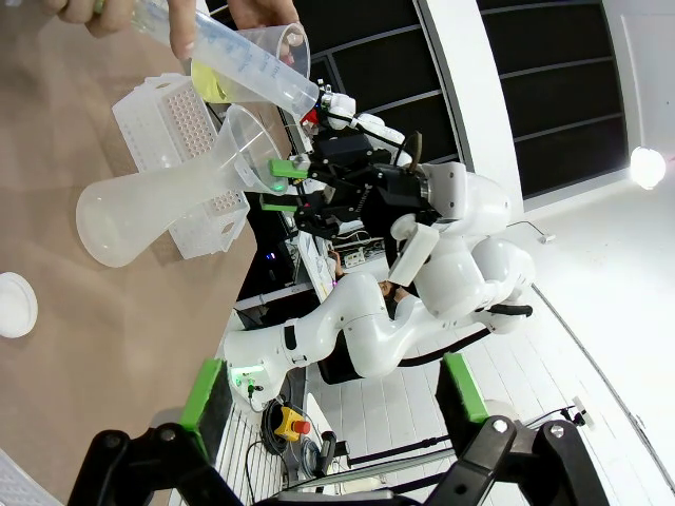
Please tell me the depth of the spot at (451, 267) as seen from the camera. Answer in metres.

approx. 0.498 m

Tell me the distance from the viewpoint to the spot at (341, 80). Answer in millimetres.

approx. 4106 mm

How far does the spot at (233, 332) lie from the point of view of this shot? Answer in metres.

approx. 0.908 m

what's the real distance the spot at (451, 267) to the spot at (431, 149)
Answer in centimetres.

approx. 436.9 cm

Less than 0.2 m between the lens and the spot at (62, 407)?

no

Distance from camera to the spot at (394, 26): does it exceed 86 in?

yes

